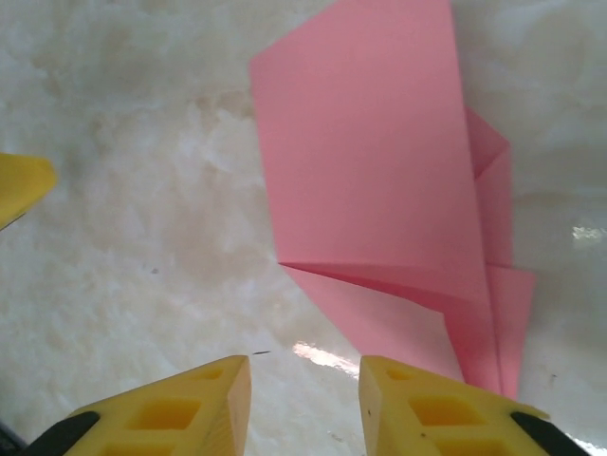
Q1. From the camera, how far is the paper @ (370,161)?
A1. approx. 15.4 centimeters

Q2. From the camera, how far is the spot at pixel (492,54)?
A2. approx. 13.3 centimeters

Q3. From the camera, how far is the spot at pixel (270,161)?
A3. approx. 17.9 centimeters

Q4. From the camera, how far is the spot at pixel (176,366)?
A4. approx. 21.5 centimeters

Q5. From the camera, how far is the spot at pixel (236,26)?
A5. approx. 18.7 centimeters

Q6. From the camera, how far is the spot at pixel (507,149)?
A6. approx. 13.2 centimeters

